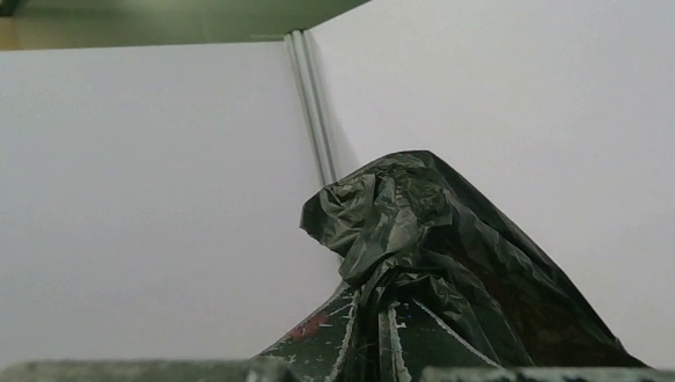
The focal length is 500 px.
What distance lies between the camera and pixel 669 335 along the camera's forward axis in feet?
1.79

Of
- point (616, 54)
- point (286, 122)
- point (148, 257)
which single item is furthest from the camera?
point (286, 122)

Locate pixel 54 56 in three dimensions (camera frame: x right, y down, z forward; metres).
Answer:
(-0.374, -0.180, 0.709)

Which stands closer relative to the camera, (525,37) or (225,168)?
(525,37)

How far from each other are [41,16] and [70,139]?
7.089ft

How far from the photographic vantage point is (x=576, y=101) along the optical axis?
57.1 centimetres

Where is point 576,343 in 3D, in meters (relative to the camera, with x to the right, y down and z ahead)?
(0.065, 0.041, 0.129)

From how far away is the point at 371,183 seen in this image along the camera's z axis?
128 mm

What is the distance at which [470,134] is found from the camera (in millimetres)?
701

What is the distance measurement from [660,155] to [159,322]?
70.1 centimetres

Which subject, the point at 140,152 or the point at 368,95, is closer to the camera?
the point at 140,152

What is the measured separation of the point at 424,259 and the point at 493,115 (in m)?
0.59

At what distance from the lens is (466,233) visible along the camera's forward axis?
0.12 meters

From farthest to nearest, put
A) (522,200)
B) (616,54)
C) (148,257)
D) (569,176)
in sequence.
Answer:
(148,257), (522,200), (569,176), (616,54)

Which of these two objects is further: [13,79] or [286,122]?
[286,122]

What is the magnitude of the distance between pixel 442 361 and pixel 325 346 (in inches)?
0.77

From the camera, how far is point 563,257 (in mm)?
627

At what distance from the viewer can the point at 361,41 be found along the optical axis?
825 mm

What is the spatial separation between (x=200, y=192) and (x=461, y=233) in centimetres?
72.7

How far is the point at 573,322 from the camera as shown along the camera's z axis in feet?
0.42

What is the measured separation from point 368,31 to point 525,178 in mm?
350

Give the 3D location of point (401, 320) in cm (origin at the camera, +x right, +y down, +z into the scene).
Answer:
(1.2, 2.5, 9.5)

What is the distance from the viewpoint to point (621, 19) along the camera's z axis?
51.2 cm
